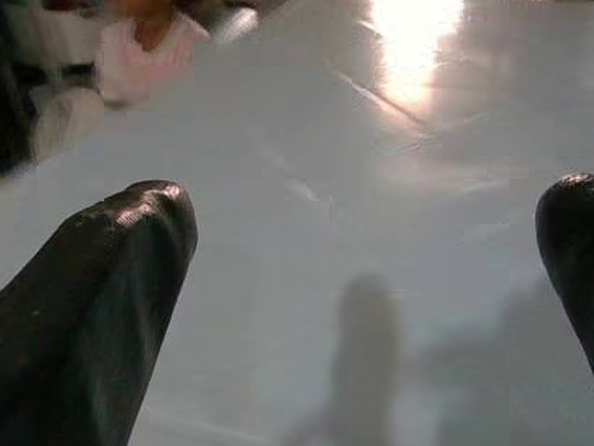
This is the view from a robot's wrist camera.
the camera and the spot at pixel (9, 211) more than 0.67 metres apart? No.
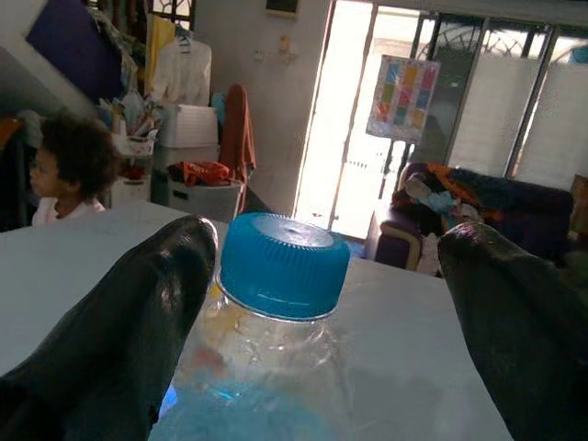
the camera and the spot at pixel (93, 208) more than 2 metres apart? No.
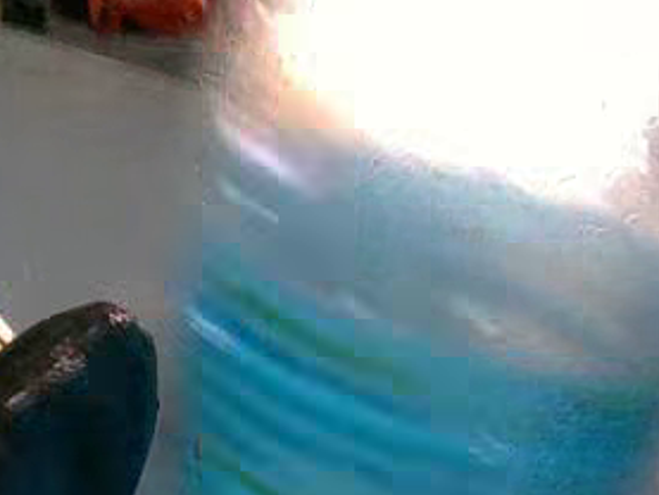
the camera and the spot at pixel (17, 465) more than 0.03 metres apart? Yes.
